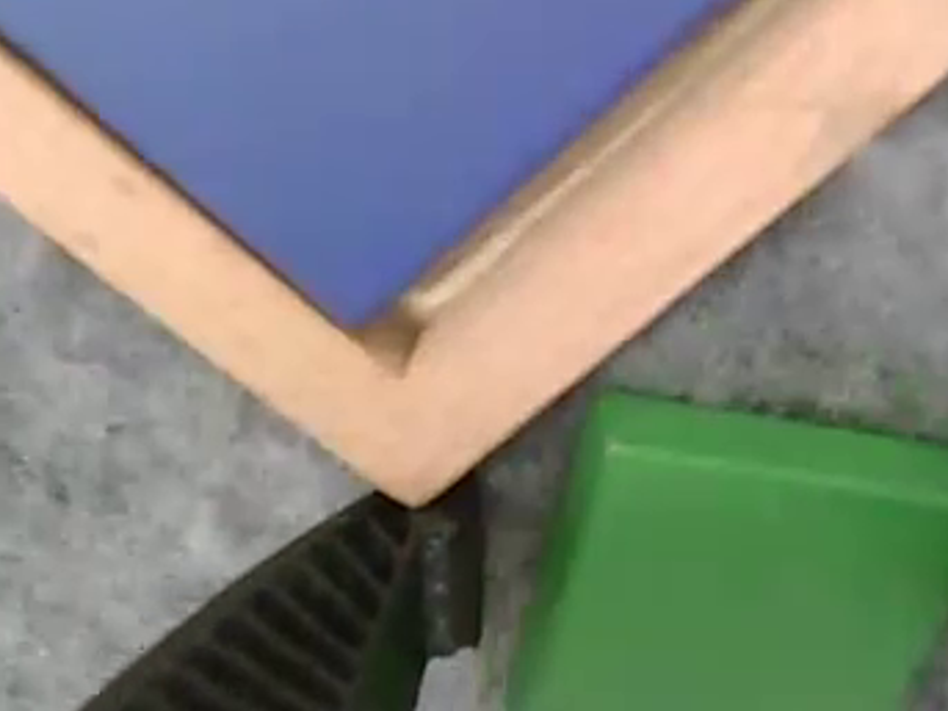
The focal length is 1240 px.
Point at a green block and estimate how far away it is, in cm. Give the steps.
Pixel: (753, 574)
Edges: (542, 562), (944, 627)
Size in pixels = √((944 - 542)² + (627 - 562)²) = 407 px
Actual size ≈ 3.6 cm
Distance = focal length · actual size / size in pixels = 1240 · 3.6 / 407 = 11.0 cm
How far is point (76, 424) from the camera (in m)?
0.114
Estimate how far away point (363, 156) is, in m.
0.094
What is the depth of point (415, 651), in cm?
11.0
